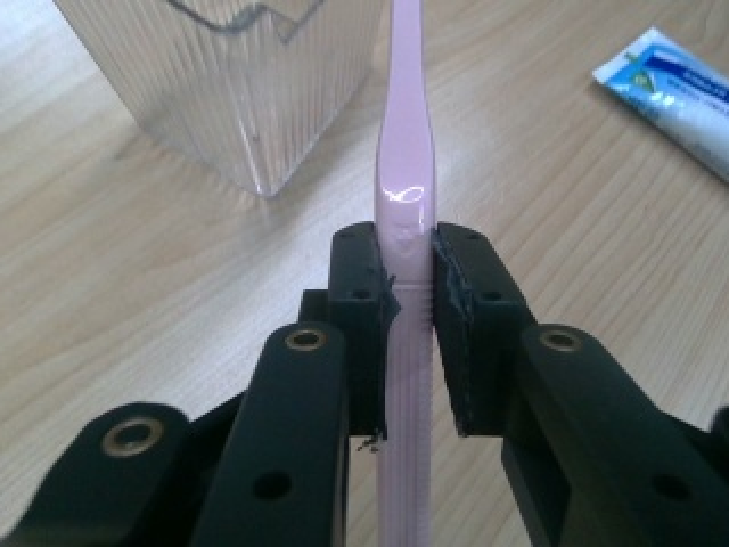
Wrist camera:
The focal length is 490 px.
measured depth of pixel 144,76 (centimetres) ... 18.5
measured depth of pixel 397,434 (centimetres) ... 10.7
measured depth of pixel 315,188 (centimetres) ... 23.7
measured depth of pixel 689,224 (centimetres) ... 24.7
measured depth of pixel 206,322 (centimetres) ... 21.2
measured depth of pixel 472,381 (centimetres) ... 8.3
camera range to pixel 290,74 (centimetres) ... 17.7
